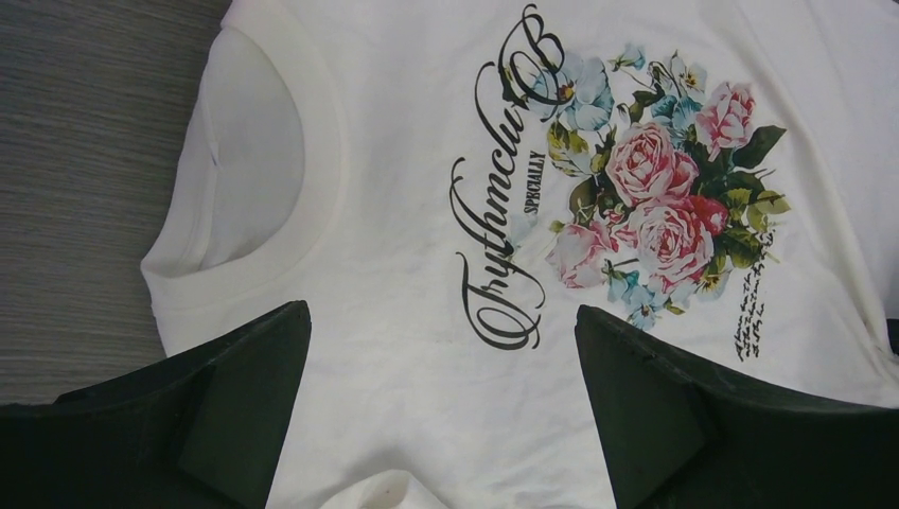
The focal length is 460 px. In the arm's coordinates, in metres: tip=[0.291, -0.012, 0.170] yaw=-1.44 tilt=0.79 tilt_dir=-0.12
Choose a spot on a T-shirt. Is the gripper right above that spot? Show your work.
T-shirt: pixel (470, 167)
Spot straight below the gripper: (386, 257)
Offset right in the image ≈ 0.055 m
Offset up in the image ≈ 0.059 m
Image right, in the arm's axes = (cos(yaw), sin(yaw)) = (cos(-1.44), sin(-1.44)) = (0.130, -0.991)
Image up, in the arm's axes = (-sin(yaw), cos(yaw)) = (0.991, 0.130)
Move = offset right · image right + offset up · image up = 0.055 · (0.130, -0.991) + 0.059 · (0.991, 0.130) = (0.066, -0.047) m
Target = tip + move = (0.291, -0.012) + (0.066, -0.047) = (0.357, -0.059) m
Length of the move = √(0.066² + (-0.047)²) = 0.081 m
Lined up (within 0.02 m)? 0.081 ≥ 0.02, so no
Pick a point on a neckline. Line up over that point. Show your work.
Neckline: pixel (192, 291)
Spot straight below the gripper: (386, 257)
Offset right in the image ≈ -0.115 m
Offset up in the image ≈ -0.016 m
Image right, in the arm's axes = (cos(yaw), sin(yaw)) = (cos(-1.44), sin(-1.44)) = (0.130, -0.991)
Image up, in the arm's axes = (-sin(yaw), cos(yaw)) = (0.991, 0.130)
Move = offset right · image right + offset up · image up = -0.115 · (0.130, -0.991) + (-0.016) · (0.991, 0.130) = (-0.031, 0.112) m
Target = tip + move = (0.291, -0.012) + (-0.031, 0.112) = (0.260, 0.100) m
Length of the move = √((-0.031)² + 0.112²) = 0.116 m
Lined up to begin with (within 0.02 m)? 0.116 ≥ 0.02, so no
